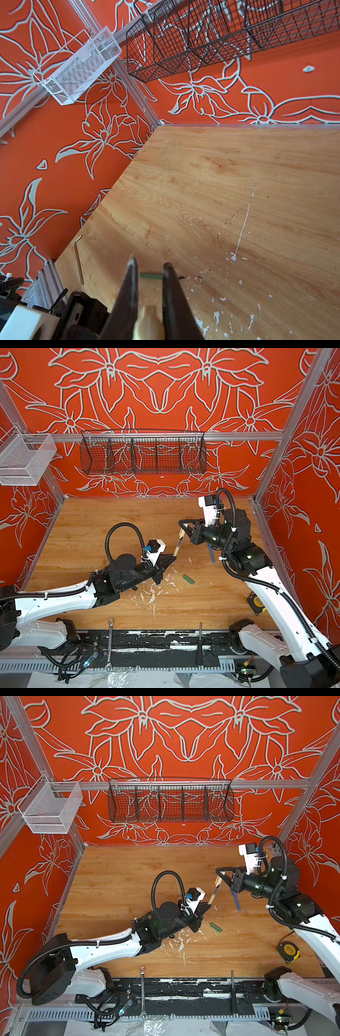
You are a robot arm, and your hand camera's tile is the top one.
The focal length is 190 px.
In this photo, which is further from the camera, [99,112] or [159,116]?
[159,116]

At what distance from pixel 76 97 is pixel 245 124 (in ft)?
1.812

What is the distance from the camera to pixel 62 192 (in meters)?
0.717

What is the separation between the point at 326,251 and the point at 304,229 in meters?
0.044

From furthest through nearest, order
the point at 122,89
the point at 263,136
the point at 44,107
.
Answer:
the point at 122,89 > the point at 44,107 > the point at 263,136

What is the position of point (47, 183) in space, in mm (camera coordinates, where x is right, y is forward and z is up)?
(-463, 675, -49)

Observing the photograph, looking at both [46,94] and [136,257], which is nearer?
[136,257]

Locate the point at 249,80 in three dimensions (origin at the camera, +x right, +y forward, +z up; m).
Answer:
(0.218, 0.553, 0.236)

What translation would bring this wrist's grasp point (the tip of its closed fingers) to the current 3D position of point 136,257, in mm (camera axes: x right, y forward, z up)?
(-85, 437, -182)

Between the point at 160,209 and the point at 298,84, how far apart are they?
0.475 metres

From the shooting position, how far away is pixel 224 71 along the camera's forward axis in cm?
57.2

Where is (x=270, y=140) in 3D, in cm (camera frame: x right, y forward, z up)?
(27.5, 56.2, 8.0)

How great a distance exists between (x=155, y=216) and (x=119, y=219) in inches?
6.04

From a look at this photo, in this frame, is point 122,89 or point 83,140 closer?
point 83,140

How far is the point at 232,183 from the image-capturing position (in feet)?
1.754

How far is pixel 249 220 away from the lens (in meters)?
0.453

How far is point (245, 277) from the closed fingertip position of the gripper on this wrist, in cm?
36.2

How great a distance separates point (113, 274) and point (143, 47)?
69.7 centimetres

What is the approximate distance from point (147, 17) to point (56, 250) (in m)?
0.835

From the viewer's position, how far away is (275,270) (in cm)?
37.4

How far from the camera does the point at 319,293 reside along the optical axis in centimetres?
33.2

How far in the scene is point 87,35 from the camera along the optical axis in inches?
27.07

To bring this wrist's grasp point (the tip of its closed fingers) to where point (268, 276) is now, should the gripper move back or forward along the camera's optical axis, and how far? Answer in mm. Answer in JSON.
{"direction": "forward", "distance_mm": 278}

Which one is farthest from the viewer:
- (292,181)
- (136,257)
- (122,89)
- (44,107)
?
(122,89)

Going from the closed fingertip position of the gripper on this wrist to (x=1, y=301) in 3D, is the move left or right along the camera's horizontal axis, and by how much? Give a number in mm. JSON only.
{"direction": "left", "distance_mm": 108}

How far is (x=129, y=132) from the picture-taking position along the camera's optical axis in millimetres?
886

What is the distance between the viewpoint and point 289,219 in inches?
16.39
